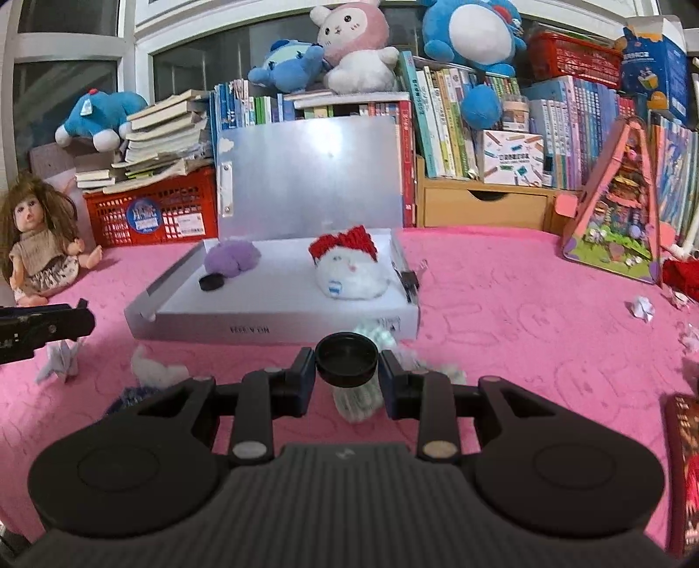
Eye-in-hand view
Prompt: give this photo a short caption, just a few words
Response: cluttered desk with books and plush toys

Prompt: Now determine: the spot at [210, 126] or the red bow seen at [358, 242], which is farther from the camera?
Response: spot at [210, 126]

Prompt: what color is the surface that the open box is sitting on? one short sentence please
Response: the surface is pink.

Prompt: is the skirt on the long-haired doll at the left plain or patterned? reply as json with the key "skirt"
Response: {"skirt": "patterned"}

